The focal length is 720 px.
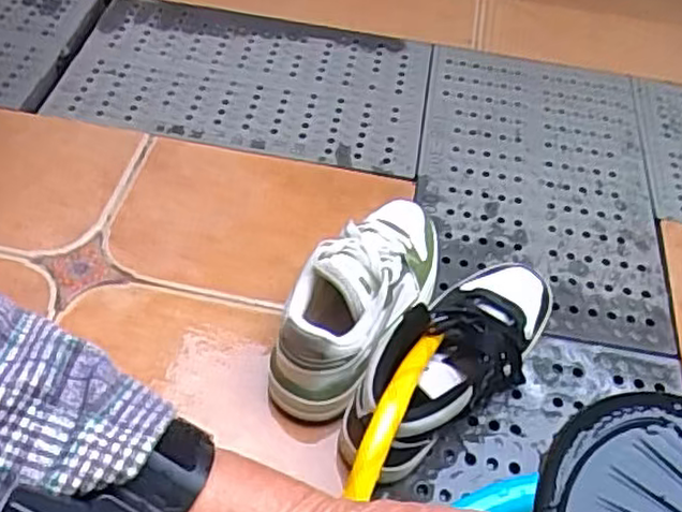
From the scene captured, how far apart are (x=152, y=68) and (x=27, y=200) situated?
0.343 metres

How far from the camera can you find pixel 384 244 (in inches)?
28.94

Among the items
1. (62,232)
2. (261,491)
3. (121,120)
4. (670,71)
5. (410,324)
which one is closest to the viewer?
(261,491)

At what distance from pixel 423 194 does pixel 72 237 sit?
1.386ft

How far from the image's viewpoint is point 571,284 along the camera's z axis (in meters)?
0.817

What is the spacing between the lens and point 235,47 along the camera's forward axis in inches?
45.37

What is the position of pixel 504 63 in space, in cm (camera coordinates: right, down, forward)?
(25.6, -30.0, 111.1)

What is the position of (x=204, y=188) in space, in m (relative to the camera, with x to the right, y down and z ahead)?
(-0.173, -0.086, 0.901)

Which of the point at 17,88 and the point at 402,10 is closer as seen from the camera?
the point at 17,88

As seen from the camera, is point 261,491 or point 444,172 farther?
point 444,172

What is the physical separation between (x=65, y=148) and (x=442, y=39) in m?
0.671

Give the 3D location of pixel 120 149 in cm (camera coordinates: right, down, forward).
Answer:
(-28.8, -13.9, 93.0)

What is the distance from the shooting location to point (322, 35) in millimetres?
1176

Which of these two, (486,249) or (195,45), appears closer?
(486,249)

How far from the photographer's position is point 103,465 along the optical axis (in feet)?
0.831

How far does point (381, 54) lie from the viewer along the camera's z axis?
1141 millimetres

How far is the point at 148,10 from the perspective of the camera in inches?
47.74

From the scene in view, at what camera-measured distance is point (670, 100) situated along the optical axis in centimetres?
103.3

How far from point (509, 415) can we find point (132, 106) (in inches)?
26.47

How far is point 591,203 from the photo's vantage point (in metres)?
0.906

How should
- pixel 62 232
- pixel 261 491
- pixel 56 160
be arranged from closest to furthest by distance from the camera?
pixel 261 491
pixel 62 232
pixel 56 160

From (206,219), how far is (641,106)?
638 millimetres

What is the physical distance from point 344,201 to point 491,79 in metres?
0.353
